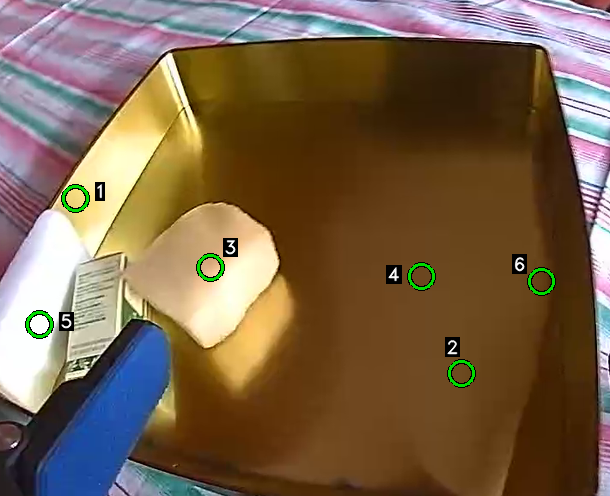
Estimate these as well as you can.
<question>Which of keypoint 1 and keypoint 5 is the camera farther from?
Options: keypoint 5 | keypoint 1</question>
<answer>keypoint 1</answer>
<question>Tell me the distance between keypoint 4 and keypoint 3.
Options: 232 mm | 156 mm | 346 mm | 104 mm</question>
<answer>104 mm</answer>
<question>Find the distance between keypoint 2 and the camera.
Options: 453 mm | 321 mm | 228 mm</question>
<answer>228 mm</answer>
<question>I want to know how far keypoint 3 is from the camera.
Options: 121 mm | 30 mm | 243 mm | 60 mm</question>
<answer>243 mm</answer>
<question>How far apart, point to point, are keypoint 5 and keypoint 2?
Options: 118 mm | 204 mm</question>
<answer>204 mm</answer>
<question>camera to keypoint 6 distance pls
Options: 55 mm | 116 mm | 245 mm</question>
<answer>245 mm</answer>
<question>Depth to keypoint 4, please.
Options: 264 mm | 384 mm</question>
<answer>264 mm</answer>
